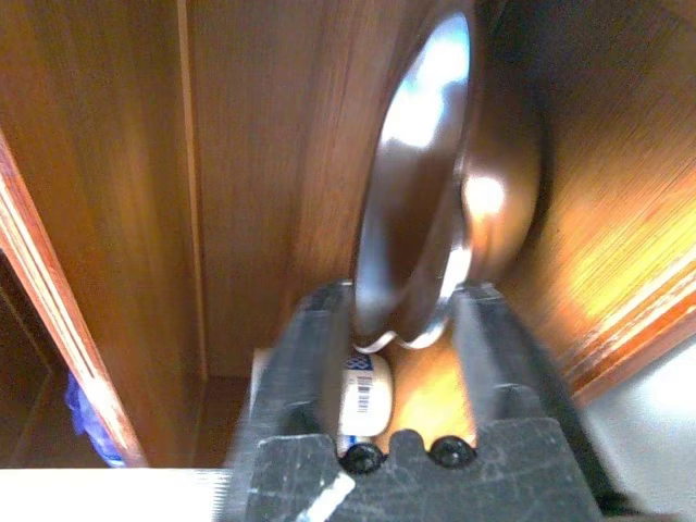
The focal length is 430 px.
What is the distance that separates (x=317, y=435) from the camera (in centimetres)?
6.4

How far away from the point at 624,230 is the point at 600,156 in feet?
0.083

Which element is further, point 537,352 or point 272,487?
point 537,352

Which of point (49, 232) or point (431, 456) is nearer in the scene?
point (431, 456)

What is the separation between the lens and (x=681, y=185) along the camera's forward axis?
0.319 ft

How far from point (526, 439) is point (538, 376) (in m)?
0.019

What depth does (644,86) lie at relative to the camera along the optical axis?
0.361 ft

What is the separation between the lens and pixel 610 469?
0.223 ft

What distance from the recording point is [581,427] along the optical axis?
0.234 feet

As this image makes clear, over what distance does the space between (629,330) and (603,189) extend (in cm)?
4.1

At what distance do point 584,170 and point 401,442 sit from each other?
107 mm

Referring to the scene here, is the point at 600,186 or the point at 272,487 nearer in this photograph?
the point at 272,487

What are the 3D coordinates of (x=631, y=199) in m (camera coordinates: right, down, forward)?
(0.075, -0.016, 0.112)

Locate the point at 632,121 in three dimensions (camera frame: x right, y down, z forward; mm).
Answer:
(77, -37, 114)

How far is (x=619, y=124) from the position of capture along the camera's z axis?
118 millimetres

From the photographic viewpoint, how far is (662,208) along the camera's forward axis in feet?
0.334

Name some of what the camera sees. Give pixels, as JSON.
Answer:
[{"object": "white bottle", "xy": [364, 397]}]

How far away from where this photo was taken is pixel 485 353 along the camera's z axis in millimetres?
83
